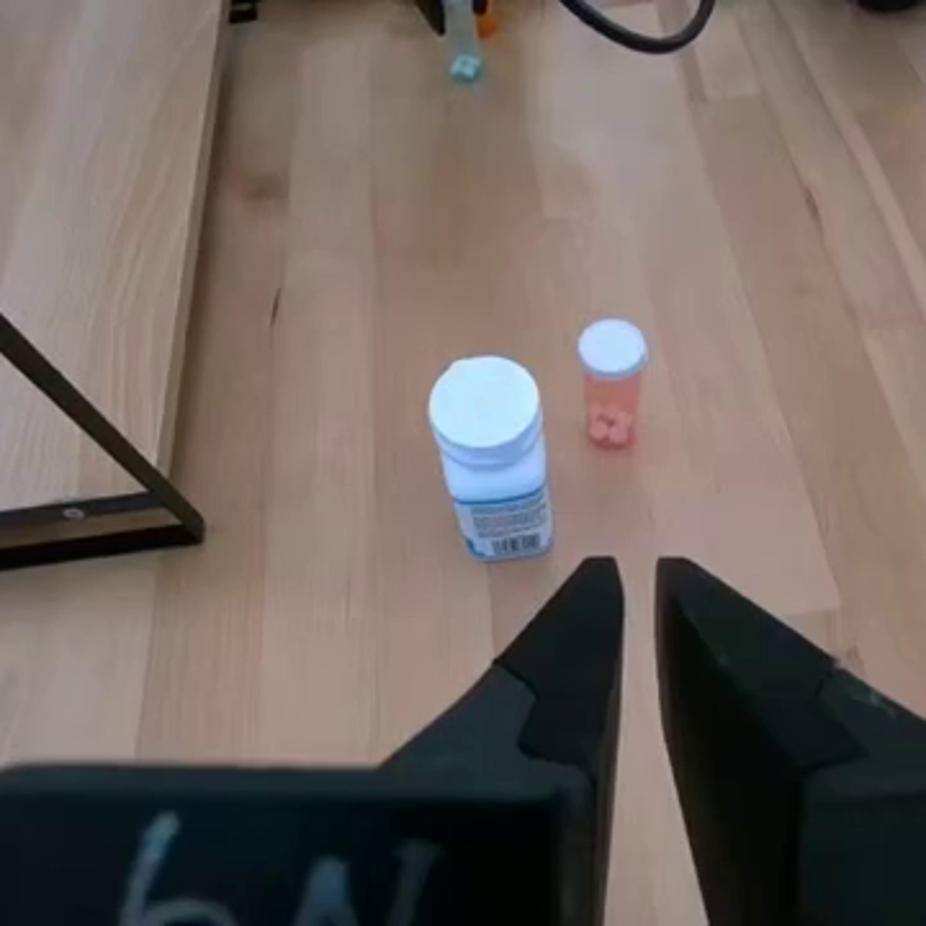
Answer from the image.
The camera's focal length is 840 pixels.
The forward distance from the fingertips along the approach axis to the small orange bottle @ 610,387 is 0.227 meters.
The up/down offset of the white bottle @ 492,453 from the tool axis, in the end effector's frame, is 0.043 meters down.
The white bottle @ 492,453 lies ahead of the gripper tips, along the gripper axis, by 0.170 meters.
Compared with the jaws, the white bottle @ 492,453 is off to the left.
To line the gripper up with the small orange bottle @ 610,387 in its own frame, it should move 0.011 meters right and 0.035 meters down.
